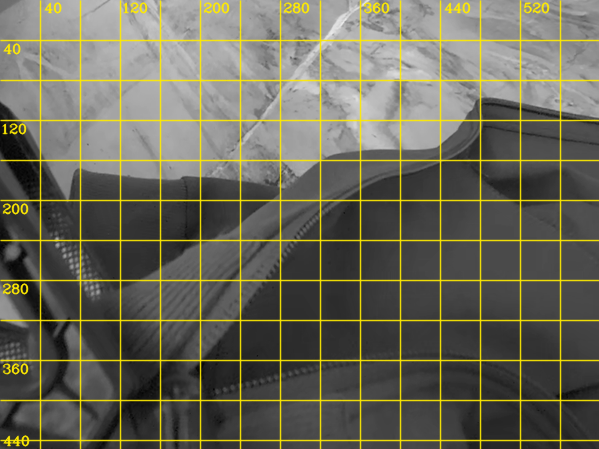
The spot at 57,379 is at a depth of 8.1 centimeters.
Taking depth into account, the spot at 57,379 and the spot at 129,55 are 27.8 centimeters apart.
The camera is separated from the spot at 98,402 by 8.2 centimeters.
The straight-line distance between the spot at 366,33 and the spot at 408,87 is 5.3 centimeters.
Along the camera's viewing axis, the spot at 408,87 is 35.2 centimeters out.
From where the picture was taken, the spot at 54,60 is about 29.7 centimeters away.
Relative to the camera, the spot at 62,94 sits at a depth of 28.7 centimeters.
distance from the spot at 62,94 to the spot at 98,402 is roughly 26.0 centimeters
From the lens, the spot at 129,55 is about 31.3 centimeters away.
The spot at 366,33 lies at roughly 36.9 centimeters from the camera.
